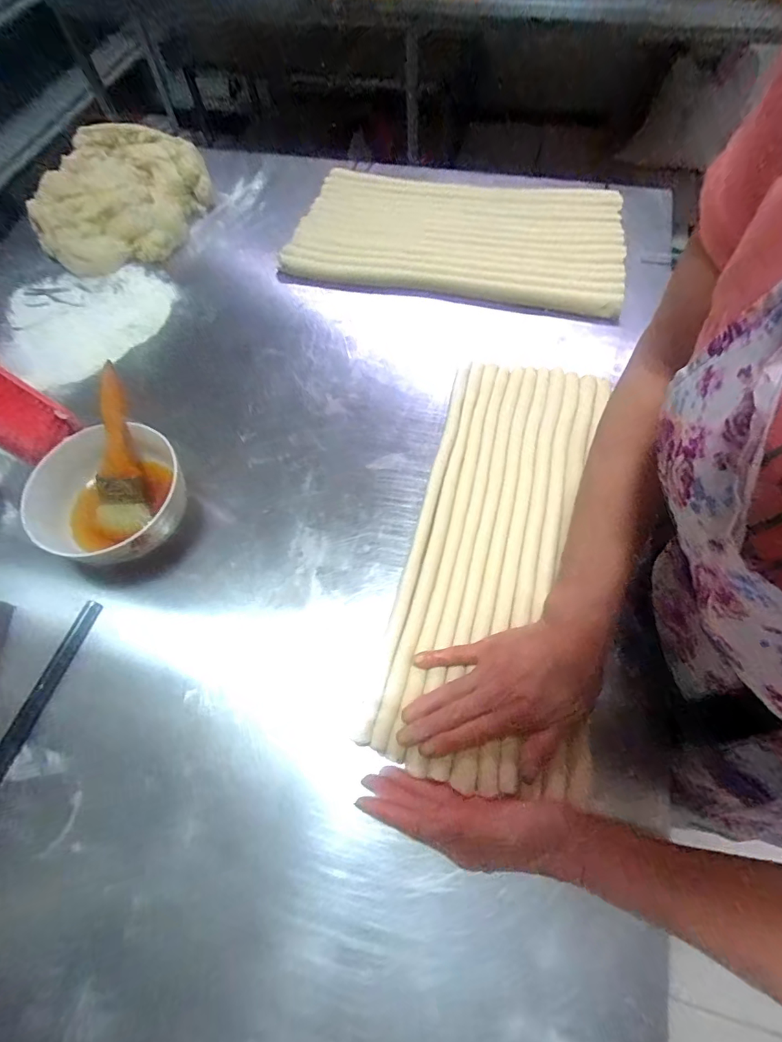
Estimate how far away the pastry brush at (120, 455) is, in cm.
49.1
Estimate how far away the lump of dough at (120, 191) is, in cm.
70.0
